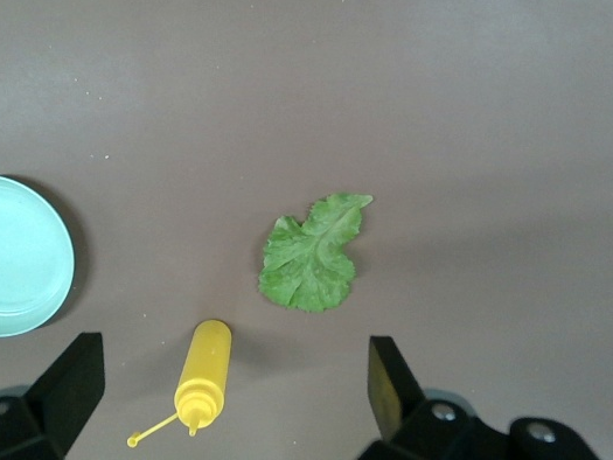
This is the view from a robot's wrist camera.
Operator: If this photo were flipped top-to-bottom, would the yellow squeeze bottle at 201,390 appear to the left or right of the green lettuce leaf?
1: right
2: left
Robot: 2
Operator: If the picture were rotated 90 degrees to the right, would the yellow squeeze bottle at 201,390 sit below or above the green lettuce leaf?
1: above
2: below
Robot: 1
